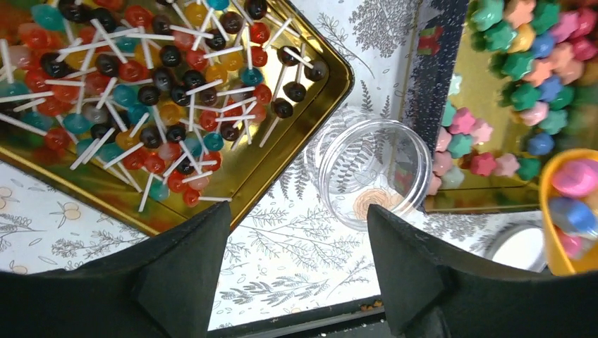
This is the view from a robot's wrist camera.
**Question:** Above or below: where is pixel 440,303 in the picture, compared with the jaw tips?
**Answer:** Below.

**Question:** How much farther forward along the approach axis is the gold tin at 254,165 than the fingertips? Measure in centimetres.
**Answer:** About 8.2 centimetres.

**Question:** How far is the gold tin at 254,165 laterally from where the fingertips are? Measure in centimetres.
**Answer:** Left: 3.6 centimetres.

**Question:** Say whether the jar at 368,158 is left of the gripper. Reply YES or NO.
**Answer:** NO.

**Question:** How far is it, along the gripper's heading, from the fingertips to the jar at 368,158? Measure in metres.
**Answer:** About 0.104 metres.

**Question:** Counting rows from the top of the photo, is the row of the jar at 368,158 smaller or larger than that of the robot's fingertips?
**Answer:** Smaller.

